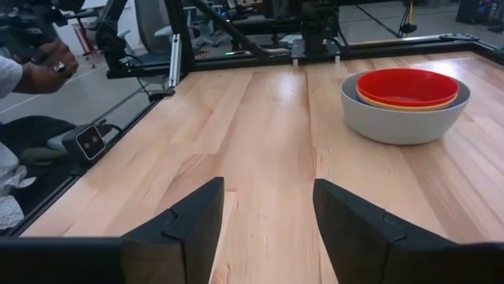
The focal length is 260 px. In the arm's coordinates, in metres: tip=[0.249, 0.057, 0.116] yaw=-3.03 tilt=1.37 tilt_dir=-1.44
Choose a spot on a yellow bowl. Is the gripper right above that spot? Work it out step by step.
Yellow bowl: pixel (399, 108)
Where the gripper would land: below the picture
Offset right in the picture ≈ 0.164 m
Offset up in the picture ≈ 0.201 m
Picture right, in the arm's axes = (cos(yaw), sin(yaw)) = (cos(-3.03), sin(-3.03)) = (-0.994, -0.111)
Picture up, in the arm's axes = (-sin(yaw), cos(yaw)) = (0.111, -0.994)
Move = offset right × picture right + offset up × picture up = 0.164 × (-0.994, -0.111) + 0.201 × (0.111, -0.994) = (-0.141, -0.218) m
New position = tip + move = (0.249, 0.057) + (-0.141, -0.218) = (0.108, -0.161) m
Length of the move = √((-0.141)² + (-0.218)²) = 0.260 m
Lined up (within 0.02 m)? 0.260 ≥ 0.02, so no
